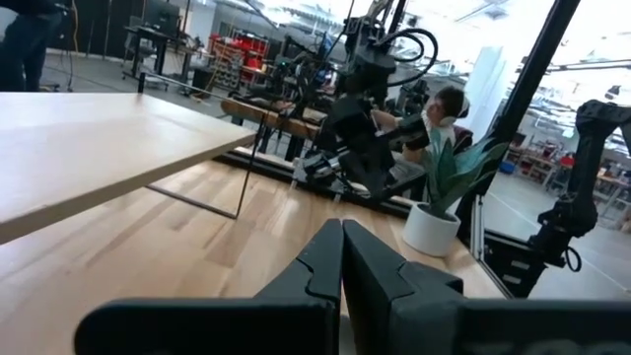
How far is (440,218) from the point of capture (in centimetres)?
64.3

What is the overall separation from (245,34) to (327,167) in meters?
4.098

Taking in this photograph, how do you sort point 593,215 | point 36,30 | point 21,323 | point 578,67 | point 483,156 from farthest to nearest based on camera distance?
1. point 578,67
2. point 36,30
3. point 593,215
4. point 483,156
5. point 21,323

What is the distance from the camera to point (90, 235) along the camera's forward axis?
37.9cm

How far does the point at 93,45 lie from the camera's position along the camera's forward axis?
382.5cm

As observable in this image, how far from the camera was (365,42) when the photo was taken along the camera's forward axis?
21.81 inches

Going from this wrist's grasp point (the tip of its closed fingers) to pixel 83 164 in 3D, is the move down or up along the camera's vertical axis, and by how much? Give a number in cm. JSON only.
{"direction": "up", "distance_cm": 3.0}

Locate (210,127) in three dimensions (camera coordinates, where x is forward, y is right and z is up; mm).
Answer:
(425, -142, 70)

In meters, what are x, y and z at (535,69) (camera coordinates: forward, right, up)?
(0.649, 0.449, 0.227)

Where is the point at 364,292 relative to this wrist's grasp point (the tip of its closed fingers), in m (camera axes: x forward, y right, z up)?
(-0.032, 0.001, -0.008)

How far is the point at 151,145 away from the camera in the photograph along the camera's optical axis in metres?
0.299

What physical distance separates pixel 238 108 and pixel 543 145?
4.103m

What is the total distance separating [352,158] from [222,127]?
20.2 centimetres

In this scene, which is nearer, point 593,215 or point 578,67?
point 593,215

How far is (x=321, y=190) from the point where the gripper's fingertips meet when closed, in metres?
0.643

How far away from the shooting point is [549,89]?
4039 millimetres

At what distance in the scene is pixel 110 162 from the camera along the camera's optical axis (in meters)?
0.240

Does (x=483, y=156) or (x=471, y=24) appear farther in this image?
(x=471, y=24)

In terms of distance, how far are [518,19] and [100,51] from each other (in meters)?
5.119

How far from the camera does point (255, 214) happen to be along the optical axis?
1.852 feet

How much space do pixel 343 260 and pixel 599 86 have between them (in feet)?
16.775

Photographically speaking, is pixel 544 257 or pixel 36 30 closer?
pixel 544 257

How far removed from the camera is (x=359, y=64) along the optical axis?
1.757 feet

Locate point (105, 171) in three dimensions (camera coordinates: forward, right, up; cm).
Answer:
(22.4, -15.1, 0.6)

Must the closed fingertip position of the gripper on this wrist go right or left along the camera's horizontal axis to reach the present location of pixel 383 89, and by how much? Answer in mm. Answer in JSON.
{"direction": "right", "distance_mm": 102}

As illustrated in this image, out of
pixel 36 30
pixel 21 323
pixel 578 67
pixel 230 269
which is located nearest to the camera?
pixel 21 323

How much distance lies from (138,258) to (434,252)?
19.87 inches
